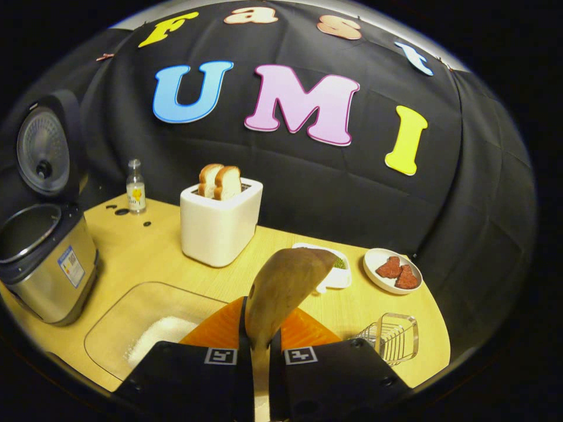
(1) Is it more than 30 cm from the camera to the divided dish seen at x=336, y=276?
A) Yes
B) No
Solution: A)
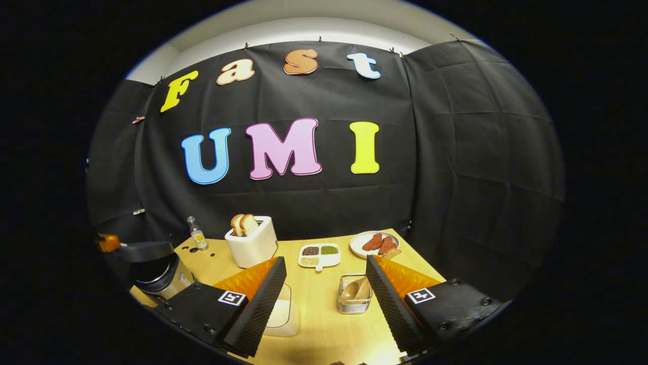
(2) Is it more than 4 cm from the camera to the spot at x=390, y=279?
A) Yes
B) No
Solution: A)
